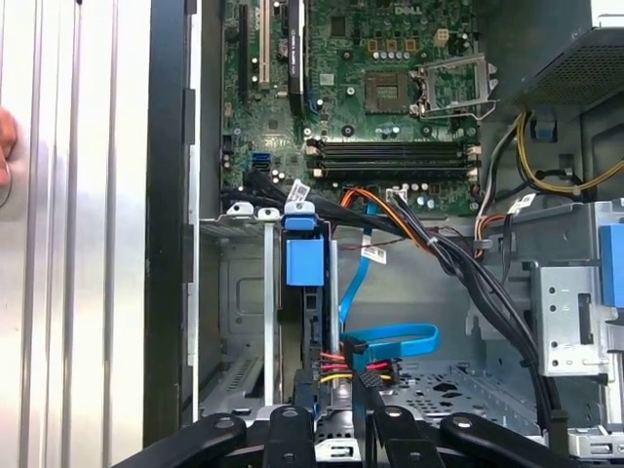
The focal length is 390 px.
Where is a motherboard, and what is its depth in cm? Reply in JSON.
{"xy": [336, 90], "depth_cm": 37.5}
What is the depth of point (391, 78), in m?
0.374
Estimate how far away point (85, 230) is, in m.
0.383
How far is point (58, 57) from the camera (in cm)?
39.7
